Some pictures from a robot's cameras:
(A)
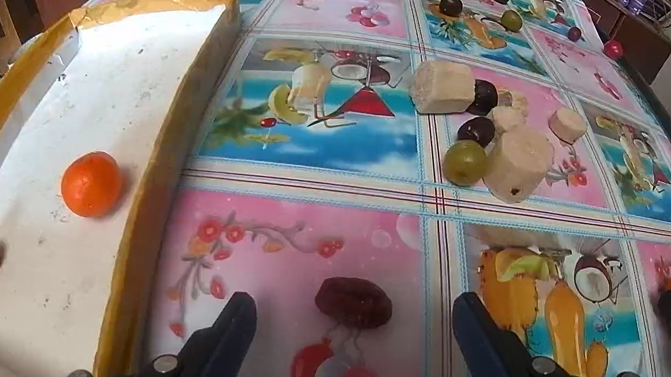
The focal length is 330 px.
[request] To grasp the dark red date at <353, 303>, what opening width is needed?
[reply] I'd say 0.022 metres.
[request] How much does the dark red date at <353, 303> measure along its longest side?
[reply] Probably 0.032 metres.
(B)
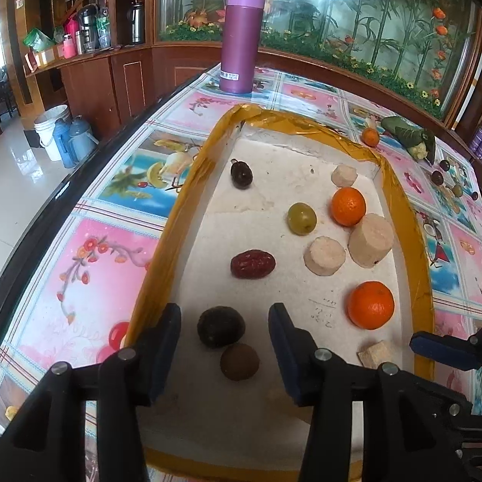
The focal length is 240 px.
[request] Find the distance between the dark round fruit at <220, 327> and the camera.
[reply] It's roughly 0.122 metres from the lens.
